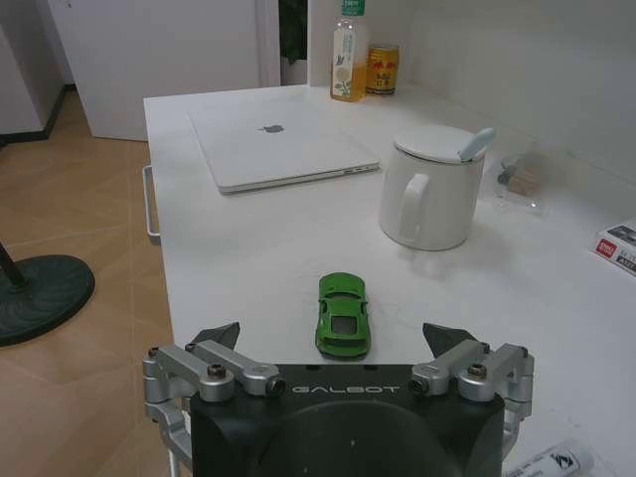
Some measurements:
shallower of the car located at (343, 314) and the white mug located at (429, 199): The car.
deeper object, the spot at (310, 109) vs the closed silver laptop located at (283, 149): The spot at (310, 109).
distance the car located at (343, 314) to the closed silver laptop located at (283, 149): 31 cm.
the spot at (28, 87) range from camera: 233 cm.
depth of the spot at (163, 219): 40 cm.
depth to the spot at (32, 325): 119 cm.
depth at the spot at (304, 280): 33 cm.
